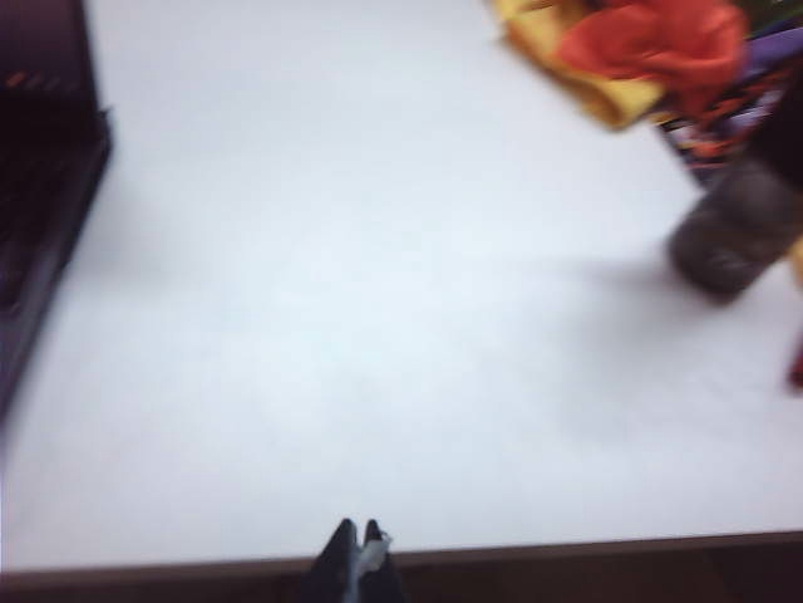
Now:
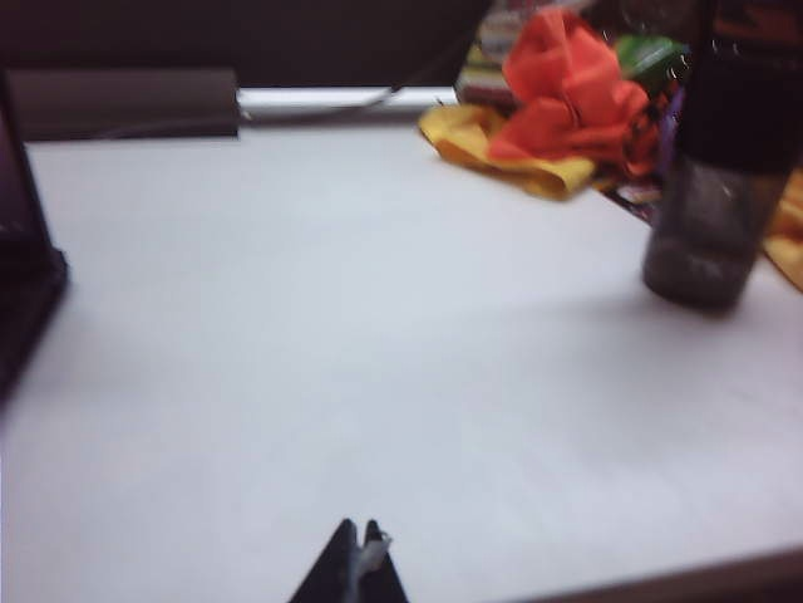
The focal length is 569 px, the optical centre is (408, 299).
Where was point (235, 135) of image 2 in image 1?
out of view
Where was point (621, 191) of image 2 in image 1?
[677, 129]
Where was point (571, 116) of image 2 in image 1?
[655, 32]
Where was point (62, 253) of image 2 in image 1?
[109, 115]
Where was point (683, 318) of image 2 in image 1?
[691, 299]
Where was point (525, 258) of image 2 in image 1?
[562, 198]
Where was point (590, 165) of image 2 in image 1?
[656, 92]
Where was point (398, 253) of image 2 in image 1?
[440, 167]
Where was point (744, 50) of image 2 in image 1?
out of view
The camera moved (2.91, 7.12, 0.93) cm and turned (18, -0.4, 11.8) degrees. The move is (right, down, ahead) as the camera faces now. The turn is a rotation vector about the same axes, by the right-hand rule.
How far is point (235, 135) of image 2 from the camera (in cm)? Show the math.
Same point in image 1: out of view, so can't triangulate
Estimated depth ≈ 65.8 cm
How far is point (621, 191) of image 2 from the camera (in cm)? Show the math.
Same point in image 1: (677, 129)
Lens distortion: small
Corrected for the turn = (677, 129) rotated by (-18, 0.4, -11.8) degrees = (646, 263)
Parallax in y = 263 − 191 = 72 px
Pixels from centre = 263 − 299 = -36 px
Depth = (focal length × move down − pixels from centre × move ahead) ÷ parallax = (569 × 7.12 − (-36) × 0.93) ÷ 72 = (4051.28 − (-33.48)) ÷ 72 = 4084.76 ÷ 72 = 56.7 cm
